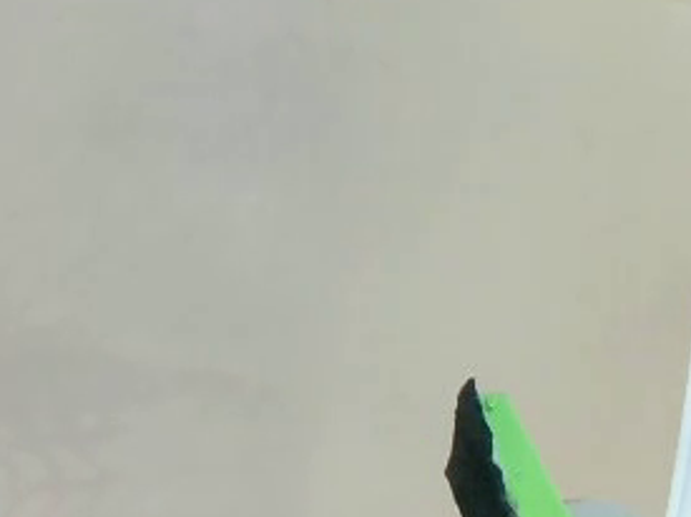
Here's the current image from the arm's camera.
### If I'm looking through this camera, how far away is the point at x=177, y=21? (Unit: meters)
0.315 m

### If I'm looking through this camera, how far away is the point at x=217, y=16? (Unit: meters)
0.318 m

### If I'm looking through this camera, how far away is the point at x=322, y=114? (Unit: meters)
0.323 m

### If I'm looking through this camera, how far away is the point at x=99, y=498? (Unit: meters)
0.310 m

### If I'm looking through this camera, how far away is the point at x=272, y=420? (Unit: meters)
0.319 m

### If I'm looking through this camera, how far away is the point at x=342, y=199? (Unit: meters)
0.323 m

